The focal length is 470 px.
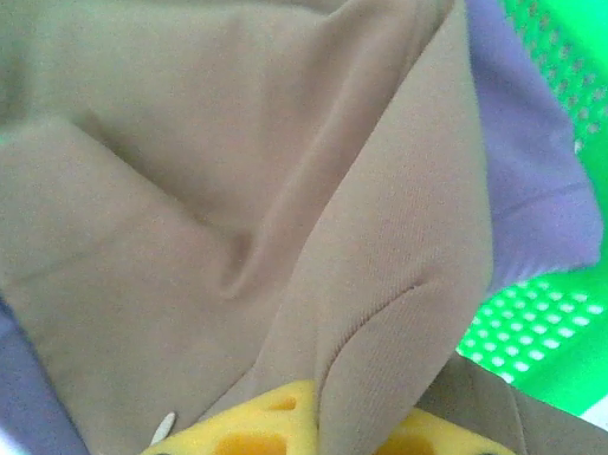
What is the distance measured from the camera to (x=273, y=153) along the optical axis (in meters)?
0.194

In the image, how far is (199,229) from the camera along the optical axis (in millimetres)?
199

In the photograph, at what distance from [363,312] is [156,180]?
0.160 meters

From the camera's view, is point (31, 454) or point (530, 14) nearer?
point (31, 454)

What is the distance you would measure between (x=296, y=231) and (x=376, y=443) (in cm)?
12.2

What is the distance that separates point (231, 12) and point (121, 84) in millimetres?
60

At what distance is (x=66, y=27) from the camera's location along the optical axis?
0.226 meters

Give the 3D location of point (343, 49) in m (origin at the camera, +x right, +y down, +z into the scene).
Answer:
(0.015, -0.067, 0.175)

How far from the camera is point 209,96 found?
20.0 cm

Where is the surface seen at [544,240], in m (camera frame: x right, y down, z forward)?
(0.097, 0.005, 0.184)

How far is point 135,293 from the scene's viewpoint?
186 millimetres

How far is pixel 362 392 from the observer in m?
0.069

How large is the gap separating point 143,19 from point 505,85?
0.162 metres

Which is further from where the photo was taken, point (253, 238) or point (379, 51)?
point (253, 238)

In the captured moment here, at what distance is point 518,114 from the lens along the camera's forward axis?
0.625ft

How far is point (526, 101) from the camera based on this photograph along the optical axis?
7.44 inches

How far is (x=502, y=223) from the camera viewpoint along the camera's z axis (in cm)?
18.8

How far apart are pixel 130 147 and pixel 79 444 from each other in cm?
12.4

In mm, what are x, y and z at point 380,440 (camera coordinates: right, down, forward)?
(11, 32, 69)

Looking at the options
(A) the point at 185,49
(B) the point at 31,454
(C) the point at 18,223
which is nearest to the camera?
(B) the point at 31,454

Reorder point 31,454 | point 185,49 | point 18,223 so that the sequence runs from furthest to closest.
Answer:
point 185,49 → point 18,223 → point 31,454

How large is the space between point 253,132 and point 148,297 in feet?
0.261
